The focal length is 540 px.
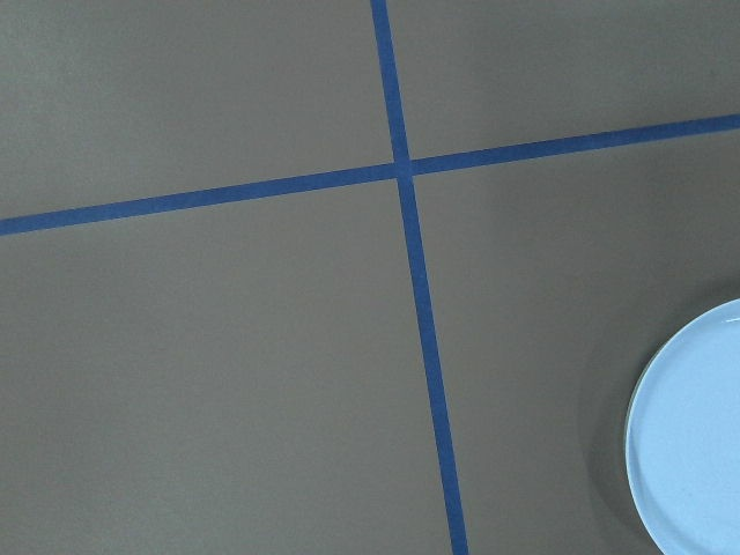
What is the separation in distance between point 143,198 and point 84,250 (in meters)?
0.050

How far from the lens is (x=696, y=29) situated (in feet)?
1.127

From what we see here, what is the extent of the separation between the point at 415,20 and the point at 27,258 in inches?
11.42

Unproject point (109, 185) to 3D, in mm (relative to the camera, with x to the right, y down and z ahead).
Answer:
(-166, -60, 341)

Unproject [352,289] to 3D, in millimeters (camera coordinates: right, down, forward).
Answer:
(-11, 6, 341)

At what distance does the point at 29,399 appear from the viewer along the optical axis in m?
0.339

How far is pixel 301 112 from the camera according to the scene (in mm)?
342

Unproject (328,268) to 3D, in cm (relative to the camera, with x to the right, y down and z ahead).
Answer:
(-2.6, -0.7, 34.1)

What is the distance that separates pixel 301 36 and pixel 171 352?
217mm

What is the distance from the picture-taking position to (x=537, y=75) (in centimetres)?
34.3

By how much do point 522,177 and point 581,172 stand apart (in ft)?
0.124

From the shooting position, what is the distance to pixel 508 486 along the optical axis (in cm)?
34.0

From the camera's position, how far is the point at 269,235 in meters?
0.341

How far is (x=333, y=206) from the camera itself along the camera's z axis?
0.341 meters

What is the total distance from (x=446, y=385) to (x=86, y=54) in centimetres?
31.2

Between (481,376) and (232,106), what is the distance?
0.765 ft

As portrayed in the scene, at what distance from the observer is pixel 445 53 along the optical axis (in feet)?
1.124

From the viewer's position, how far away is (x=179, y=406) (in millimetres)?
339
